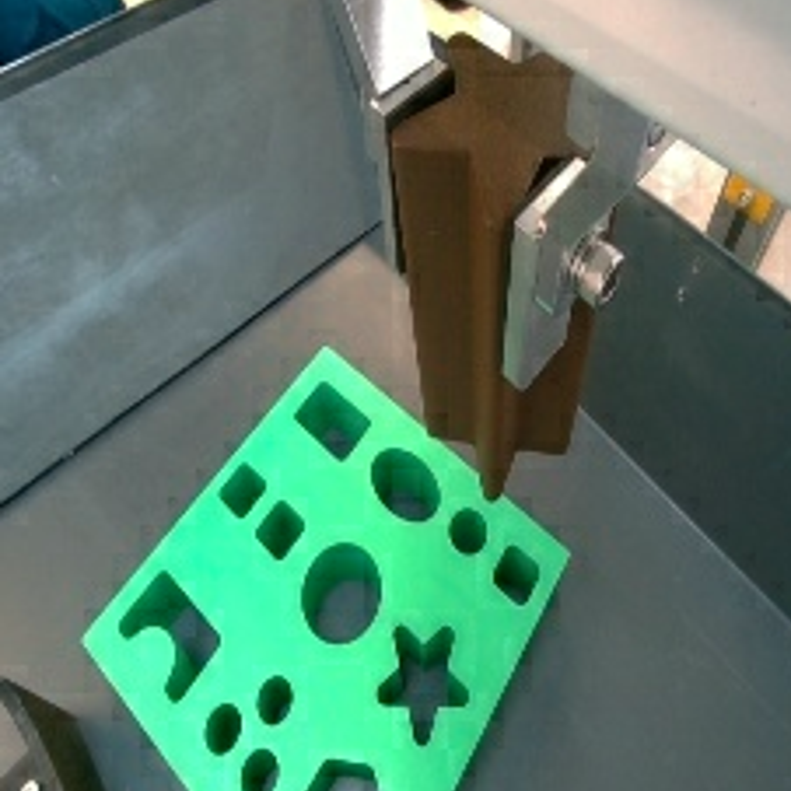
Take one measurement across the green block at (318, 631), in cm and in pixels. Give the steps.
Real size ≈ 22.9 cm
Endpoints: (182, 516), (468, 757)
Apparent size = √((468 - 182)² + (757 - 516)²) = 374 px
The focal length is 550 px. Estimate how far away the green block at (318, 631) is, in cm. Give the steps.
Distance from the camera = focal length · real size / apparent size = 550 · 22.9 / 374 = 33.7 cm
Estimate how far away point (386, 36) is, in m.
0.12
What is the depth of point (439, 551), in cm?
37.5
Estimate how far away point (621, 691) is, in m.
0.38
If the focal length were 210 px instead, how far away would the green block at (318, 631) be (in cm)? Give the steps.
Distance from the camera = focal length · real size / apparent size = 210 · 22.9 / 374 = 12.9 cm
